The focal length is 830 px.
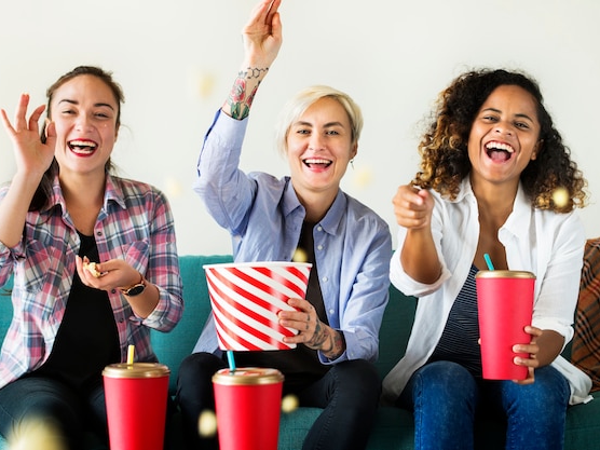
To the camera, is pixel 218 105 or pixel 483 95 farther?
pixel 218 105

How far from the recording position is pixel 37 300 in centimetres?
181

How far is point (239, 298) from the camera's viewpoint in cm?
143

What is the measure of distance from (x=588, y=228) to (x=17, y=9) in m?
2.02

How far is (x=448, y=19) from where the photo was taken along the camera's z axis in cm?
279

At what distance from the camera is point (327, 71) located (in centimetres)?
274

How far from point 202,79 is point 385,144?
637 millimetres

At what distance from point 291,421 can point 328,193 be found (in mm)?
558

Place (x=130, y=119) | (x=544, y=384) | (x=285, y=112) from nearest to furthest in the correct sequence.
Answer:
1. (x=544, y=384)
2. (x=285, y=112)
3. (x=130, y=119)

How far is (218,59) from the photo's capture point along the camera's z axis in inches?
106

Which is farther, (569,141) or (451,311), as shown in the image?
(569,141)

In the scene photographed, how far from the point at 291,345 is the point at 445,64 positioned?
159 cm

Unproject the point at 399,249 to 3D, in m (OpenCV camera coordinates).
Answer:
(0.22, 0.05, 1.80)

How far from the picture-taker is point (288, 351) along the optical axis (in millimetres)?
1900

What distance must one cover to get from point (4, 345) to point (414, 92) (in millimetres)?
1557

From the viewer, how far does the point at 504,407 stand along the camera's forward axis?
1742 mm

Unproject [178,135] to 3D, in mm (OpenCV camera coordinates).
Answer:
(-391, -288, 2680)

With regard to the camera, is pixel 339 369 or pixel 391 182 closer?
pixel 339 369

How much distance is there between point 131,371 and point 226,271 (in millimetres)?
229

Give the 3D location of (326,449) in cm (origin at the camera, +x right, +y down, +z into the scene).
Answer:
(5, 43, 161)

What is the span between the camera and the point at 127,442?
1.39m

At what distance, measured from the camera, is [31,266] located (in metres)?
1.82

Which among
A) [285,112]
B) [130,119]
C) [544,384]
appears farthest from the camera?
[130,119]
